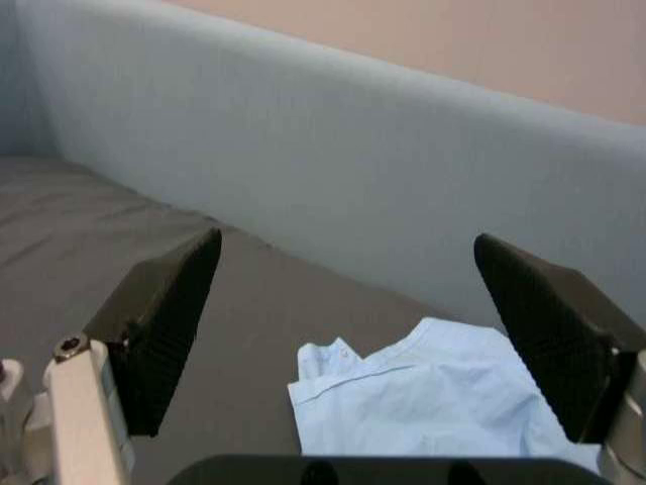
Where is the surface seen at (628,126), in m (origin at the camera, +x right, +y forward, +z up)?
(0.558, 0.582, 0.162)

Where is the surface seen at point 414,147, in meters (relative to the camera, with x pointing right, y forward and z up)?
(0.196, 0.670, 0.153)

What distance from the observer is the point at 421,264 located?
0.731m

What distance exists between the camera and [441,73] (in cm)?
68.4

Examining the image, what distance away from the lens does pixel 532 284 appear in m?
0.100

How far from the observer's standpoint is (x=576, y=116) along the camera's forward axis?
59.4 cm

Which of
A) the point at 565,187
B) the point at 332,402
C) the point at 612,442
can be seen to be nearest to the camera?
the point at 612,442

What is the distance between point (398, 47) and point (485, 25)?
0.552 ft

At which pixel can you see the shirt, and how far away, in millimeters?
[434,395], 477 millimeters

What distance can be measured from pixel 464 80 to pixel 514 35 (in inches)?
3.98

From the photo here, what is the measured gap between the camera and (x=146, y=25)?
761mm

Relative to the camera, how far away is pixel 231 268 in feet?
2.209

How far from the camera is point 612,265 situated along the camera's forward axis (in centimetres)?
63.4

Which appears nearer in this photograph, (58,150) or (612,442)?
(612,442)

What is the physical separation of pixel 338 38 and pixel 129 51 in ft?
1.667

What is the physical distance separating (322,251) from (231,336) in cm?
32.1

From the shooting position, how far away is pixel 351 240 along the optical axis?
2.504 feet

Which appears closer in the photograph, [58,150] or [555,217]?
[555,217]
